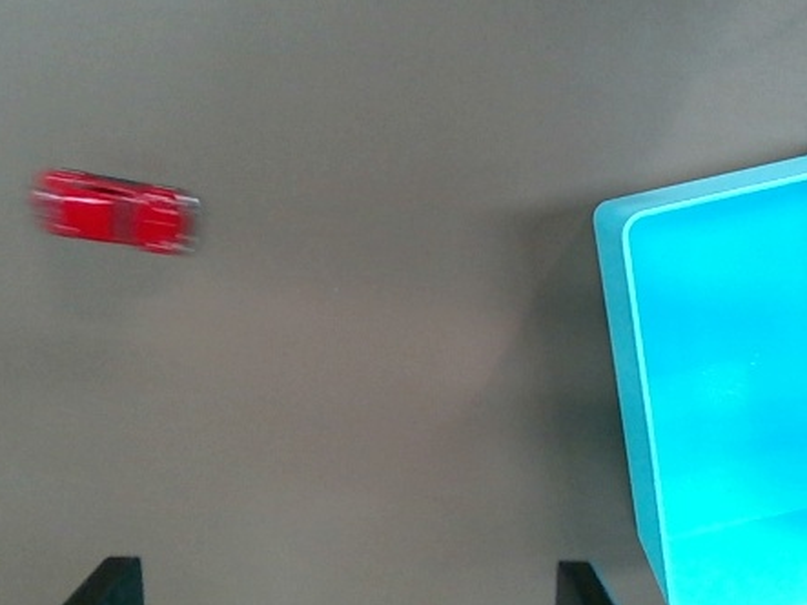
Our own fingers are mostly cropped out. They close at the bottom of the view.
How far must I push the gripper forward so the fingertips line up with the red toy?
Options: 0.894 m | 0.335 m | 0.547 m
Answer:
0.335 m
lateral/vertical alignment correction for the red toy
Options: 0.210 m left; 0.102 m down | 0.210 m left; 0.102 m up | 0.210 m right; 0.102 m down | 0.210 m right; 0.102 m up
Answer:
0.210 m left; 0.102 m up
